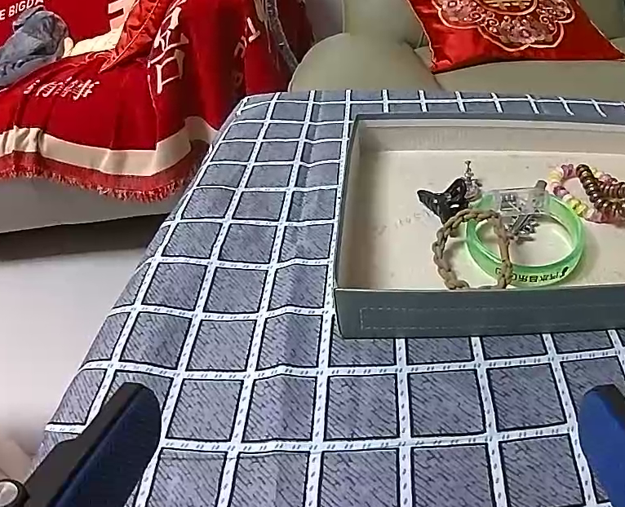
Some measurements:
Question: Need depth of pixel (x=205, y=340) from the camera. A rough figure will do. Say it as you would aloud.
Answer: twenty-eight centimetres

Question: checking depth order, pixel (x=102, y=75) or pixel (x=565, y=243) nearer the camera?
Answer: pixel (x=565, y=243)

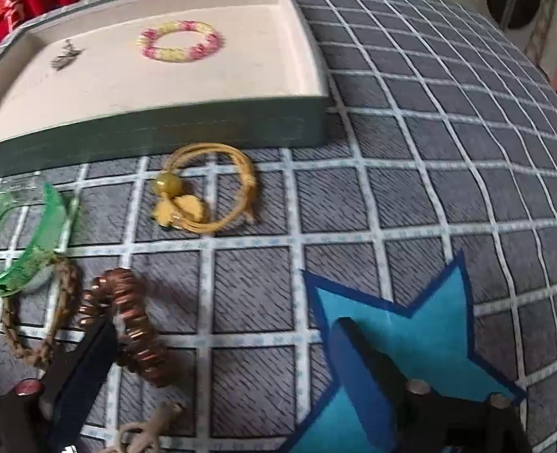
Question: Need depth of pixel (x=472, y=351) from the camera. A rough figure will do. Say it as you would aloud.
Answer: twelve centimetres

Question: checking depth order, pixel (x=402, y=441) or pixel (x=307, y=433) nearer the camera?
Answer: pixel (x=402, y=441)

